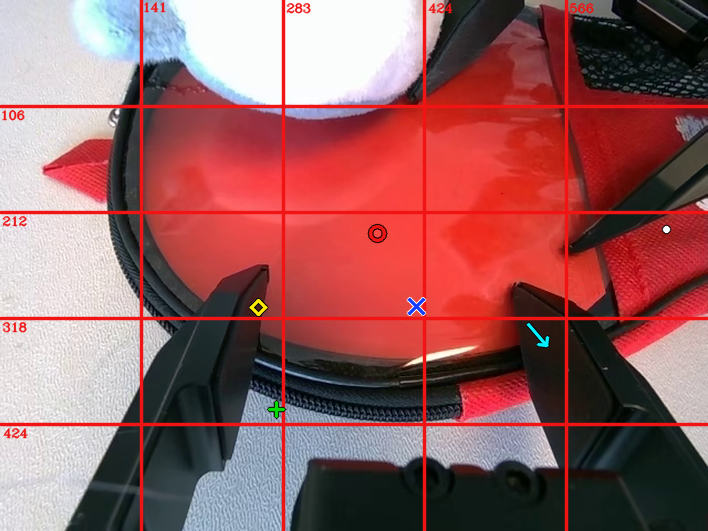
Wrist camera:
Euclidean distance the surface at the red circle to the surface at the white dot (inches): 3.9
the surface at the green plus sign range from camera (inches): 5.5
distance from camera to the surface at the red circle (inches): 5.8
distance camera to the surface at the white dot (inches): 5.8
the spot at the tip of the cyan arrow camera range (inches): 4.1
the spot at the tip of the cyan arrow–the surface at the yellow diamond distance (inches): 2.8
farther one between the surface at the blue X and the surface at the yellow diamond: surface at the blue X
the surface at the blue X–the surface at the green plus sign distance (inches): 2.2
